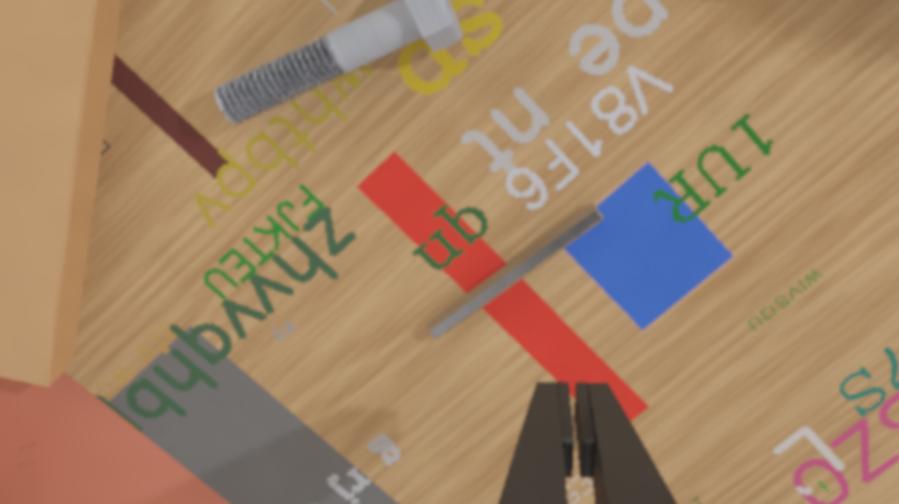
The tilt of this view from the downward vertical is 21°.
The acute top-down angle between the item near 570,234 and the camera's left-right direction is 39°.
